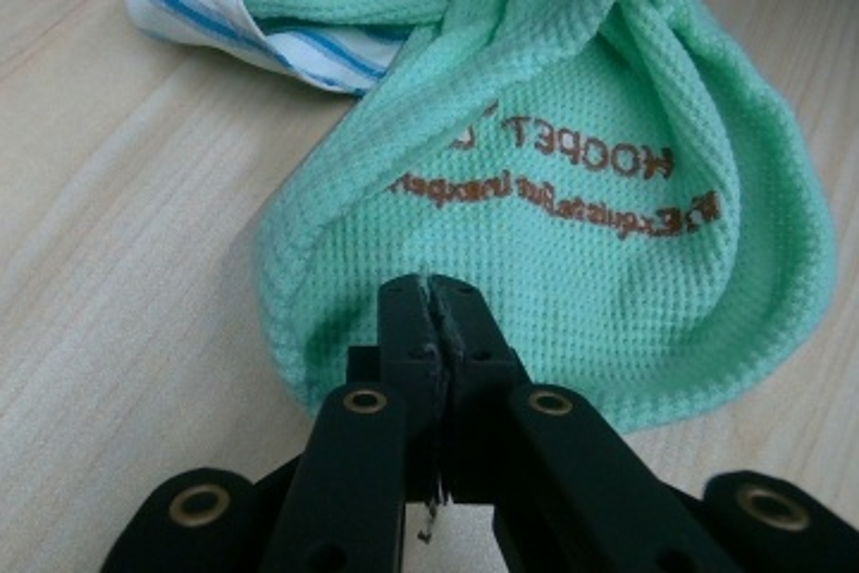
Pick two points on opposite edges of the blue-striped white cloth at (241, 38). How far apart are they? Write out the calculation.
Real span ~ 6.2 cm
Opposite edges: (134, 21), (390, 62)
Apparent span = sqrt((390 - 134)**2 + (62 - 21)**2) = 259 px
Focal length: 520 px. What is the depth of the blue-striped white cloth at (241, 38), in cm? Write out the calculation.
Distance = focal length * real span / apparent span = 520 * 6.2 / 259 = 12.4 cm
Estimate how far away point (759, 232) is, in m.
0.129
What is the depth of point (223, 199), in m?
0.118
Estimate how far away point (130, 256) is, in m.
0.111
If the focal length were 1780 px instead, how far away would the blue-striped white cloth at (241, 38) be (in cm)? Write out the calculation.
Distance = focal length * real span / apparent span = 1780 * 6.2 / 259 = 42.6 cm
